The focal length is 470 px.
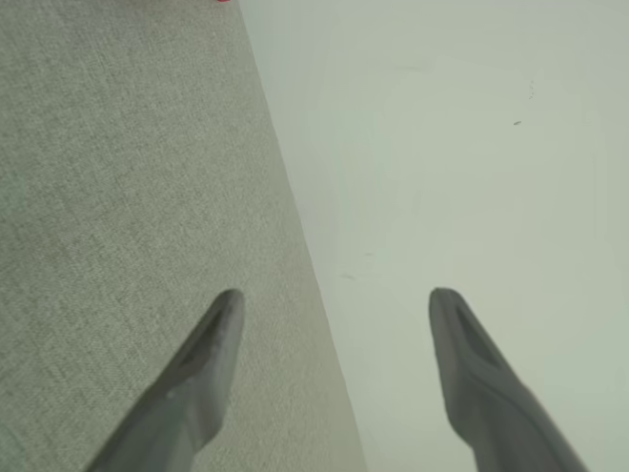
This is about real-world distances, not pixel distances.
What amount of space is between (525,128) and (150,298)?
511 millimetres

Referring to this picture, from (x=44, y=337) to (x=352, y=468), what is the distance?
0.441m

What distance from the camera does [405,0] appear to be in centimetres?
52.2

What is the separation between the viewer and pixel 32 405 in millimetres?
141

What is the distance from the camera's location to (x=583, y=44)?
1.693 ft

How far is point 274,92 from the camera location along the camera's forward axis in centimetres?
57.7

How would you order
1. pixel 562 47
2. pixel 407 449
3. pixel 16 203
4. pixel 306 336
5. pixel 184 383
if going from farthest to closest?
pixel 407 449 > pixel 562 47 > pixel 306 336 > pixel 16 203 > pixel 184 383

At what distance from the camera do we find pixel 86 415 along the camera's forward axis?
6.22 inches

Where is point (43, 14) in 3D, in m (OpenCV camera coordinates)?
(-0.094, -0.077, 0.170)

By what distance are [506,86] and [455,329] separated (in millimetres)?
528

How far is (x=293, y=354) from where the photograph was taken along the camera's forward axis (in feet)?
1.154

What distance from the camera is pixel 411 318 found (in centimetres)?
69.3

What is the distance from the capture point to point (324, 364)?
17.59 inches

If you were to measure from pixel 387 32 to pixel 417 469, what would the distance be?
2.466 ft

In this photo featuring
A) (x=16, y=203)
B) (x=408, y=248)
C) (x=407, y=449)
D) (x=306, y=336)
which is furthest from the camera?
(x=407, y=449)

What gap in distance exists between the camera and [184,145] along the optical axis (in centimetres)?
24.5

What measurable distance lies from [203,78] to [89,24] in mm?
92

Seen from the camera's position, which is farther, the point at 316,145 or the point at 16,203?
the point at 316,145

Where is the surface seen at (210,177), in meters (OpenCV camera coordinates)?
(-0.058, -0.032, 0.265)

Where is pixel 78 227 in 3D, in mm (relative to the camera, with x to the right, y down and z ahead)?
(-85, -3, 169)

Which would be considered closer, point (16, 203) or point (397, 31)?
point (16, 203)

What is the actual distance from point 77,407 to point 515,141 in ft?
1.822
